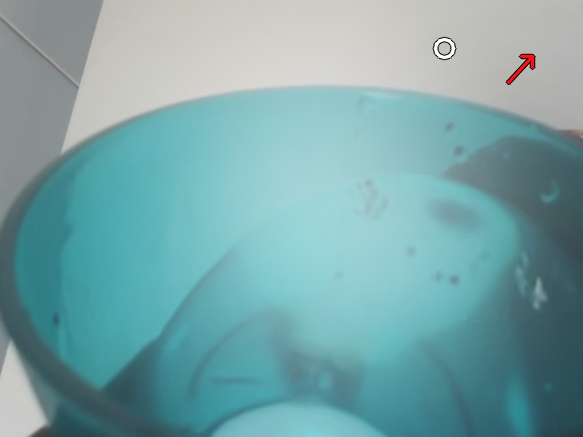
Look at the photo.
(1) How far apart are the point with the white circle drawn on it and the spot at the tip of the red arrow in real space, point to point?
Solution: about 5.0cm
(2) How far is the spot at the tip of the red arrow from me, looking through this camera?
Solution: about 24.5cm
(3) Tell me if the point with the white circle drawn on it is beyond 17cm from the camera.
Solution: yes
